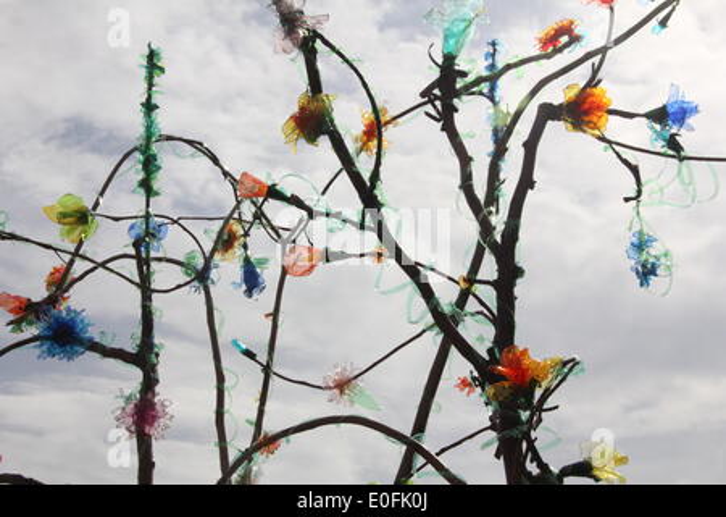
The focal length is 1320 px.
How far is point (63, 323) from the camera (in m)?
2.94
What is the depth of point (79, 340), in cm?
294.9
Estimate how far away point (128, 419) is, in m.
2.92
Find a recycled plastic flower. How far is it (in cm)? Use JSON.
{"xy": [520, 372], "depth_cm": 257.8}
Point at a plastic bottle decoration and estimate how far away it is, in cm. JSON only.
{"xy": [150, 126], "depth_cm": 316.7}
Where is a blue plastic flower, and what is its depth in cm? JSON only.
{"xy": [63, 335], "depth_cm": 294.1}
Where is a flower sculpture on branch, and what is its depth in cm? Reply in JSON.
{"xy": [71, 218], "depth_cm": 313.0}
